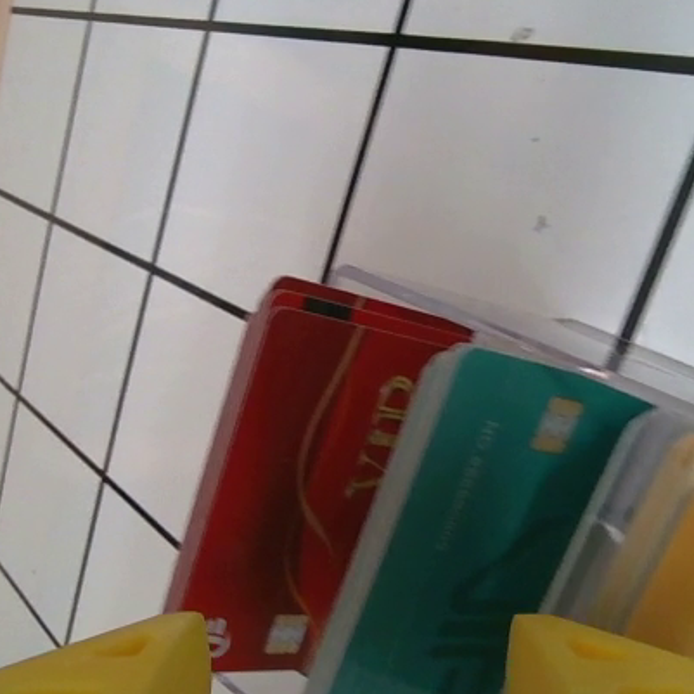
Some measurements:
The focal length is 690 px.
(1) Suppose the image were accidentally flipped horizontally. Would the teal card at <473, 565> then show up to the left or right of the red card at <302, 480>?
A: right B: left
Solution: B
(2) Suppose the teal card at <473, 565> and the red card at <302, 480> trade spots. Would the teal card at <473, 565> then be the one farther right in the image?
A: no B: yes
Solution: A
